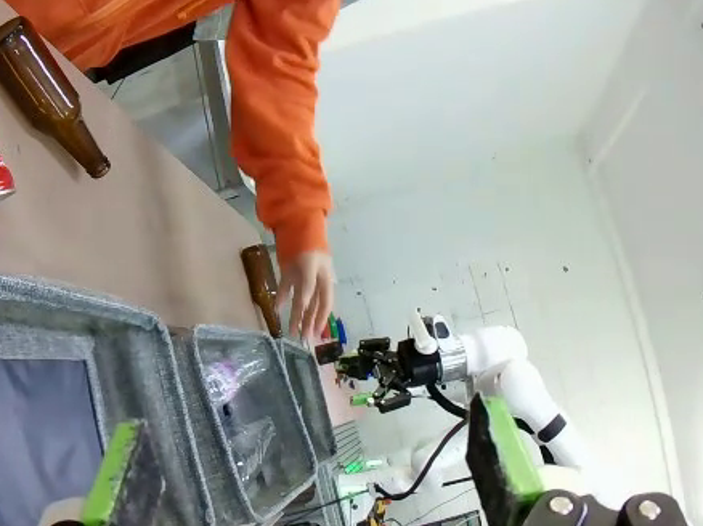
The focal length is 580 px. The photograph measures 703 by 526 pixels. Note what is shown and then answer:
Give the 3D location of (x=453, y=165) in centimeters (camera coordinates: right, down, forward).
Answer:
(62.1, -58.3, 345.9)

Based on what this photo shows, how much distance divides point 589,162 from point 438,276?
119.6 cm

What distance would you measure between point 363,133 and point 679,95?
64.82 inches

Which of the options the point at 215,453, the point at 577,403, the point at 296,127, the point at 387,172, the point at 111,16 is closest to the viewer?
the point at 215,453

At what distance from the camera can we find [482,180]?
346.1 centimetres

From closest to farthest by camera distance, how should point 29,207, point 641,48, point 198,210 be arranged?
point 29,207, point 198,210, point 641,48

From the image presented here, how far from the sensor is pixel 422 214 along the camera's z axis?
345.9 cm

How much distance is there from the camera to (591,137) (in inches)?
129.62

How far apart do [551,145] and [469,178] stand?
22.51 inches

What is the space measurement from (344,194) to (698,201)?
2036 mm

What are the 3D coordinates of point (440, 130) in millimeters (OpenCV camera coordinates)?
(499, -727, 3142)

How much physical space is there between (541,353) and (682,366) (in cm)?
80.0

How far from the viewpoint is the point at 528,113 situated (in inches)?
122.14

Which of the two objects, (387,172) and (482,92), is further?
(387,172)

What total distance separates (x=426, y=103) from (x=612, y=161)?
45.85 inches

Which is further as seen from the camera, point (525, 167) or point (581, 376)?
point (525, 167)

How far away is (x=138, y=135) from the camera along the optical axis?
2.536 feet

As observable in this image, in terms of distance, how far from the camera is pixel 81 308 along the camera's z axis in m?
0.41

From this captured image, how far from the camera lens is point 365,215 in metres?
3.53

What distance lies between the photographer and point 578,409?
2956 mm

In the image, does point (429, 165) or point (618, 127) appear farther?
point (429, 165)

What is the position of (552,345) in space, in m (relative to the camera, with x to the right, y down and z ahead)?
(1.120, 0.450, 3.078)

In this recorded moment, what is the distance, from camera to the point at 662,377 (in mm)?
2938
